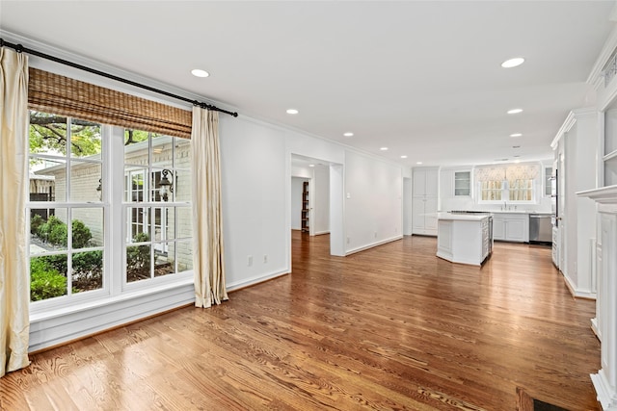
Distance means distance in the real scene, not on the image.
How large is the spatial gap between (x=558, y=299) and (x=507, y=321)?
4.29ft

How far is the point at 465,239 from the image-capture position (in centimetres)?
583

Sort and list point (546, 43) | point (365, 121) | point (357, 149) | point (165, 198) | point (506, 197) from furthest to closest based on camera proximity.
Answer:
point (506, 197)
point (357, 149)
point (365, 121)
point (165, 198)
point (546, 43)

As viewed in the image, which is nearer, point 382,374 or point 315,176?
point 382,374

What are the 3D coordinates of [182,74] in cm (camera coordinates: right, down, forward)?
(-124, -129, 294)

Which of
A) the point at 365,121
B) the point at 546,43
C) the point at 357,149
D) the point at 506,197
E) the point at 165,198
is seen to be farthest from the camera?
the point at 506,197

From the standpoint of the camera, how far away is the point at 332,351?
250cm

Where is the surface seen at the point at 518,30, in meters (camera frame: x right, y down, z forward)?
(1.48, -1.24, 2.10)

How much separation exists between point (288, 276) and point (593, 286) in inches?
162

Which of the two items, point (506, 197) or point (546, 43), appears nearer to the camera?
point (546, 43)

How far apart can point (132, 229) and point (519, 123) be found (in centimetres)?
555

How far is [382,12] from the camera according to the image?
6.27 ft

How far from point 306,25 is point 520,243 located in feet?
30.8

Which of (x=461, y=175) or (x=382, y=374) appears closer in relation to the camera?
(x=382, y=374)

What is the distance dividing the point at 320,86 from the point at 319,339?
8.38 ft

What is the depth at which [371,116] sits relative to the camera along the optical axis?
4.37 meters

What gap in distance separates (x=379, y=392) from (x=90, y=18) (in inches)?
126

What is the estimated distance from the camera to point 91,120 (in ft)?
8.61

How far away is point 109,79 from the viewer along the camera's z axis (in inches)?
109

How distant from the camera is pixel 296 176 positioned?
35.0 feet

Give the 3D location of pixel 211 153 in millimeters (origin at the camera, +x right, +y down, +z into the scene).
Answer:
(-1166, -627, 3582)

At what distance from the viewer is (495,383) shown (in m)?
2.08

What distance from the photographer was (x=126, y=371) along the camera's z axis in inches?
87.1
